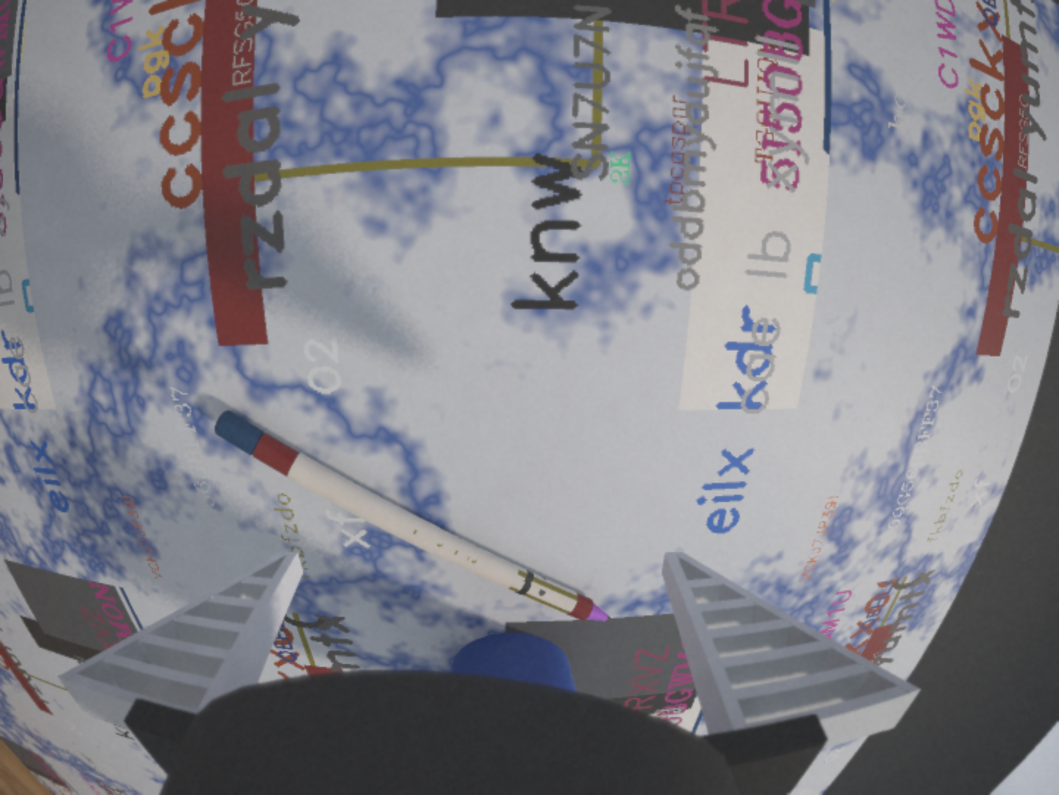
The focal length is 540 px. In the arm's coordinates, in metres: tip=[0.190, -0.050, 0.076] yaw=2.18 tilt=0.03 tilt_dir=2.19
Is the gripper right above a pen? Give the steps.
Pen: at (402, 520)
Where the gripper would land: (483, 465)
Error right in the picture ≈ -0.025 m
Error up in the picture ≈ -0.014 m
Picture right, in the arm's axes = (cos(yaw), sin(yaw)) = (cos(2.18), sin(2.18)) = (-0.572, 0.820)
Picture up, in the arm's axes = (-sin(yaw), cos(yaw)) = (-0.820, -0.572)
Move = error right × picture right + error up × picture up = -0.025 × (-0.572, 0.820) + (-0.014) × (-0.820, -0.572) = (0.026, -0.012) m
Goal = tip + move = (0.190, -0.050) + (0.026, -0.012) = (0.216, -0.062) m
Distance to move = √(0.026² + (-0.012)²) = 0.029 m
Lined up (within 0.02 m)? 0.029 ≥ 0.02, so no
